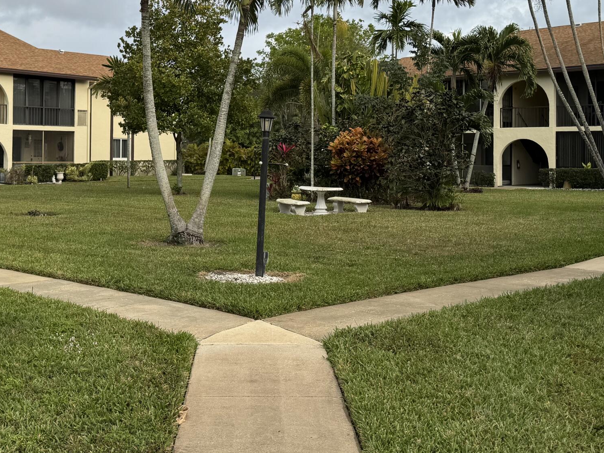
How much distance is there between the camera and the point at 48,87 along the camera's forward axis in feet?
137

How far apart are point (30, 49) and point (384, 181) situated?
26.8m

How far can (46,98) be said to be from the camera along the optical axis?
41.7 metres

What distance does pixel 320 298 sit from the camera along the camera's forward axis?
909 centimetres

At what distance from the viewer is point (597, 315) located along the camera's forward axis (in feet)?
27.3

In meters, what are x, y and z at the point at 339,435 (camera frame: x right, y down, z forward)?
(0.22, 1.27, 5.22)

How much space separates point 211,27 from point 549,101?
18.0m

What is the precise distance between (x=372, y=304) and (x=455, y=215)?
1230cm

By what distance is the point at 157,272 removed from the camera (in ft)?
34.7

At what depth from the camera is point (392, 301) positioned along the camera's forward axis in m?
9.23

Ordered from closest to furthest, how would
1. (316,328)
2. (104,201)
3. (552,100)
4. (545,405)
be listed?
(545,405) → (316,328) → (104,201) → (552,100)

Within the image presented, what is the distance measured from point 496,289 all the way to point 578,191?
2511 cm

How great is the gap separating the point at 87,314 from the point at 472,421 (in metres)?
4.12

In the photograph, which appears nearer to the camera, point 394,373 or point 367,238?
point 394,373

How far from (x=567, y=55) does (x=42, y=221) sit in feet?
90.9

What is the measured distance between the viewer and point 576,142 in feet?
122

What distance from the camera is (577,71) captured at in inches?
1476

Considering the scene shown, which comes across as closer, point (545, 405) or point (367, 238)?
point (545, 405)

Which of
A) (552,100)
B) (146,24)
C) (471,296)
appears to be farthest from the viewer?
(552,100)

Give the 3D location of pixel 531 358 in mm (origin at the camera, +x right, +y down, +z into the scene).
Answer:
(1816, 1031, 6768)

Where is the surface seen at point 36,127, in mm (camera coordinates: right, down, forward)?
(-13590, -5025, 40752)

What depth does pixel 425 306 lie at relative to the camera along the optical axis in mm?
8892

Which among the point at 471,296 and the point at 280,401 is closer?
the point at 280,401
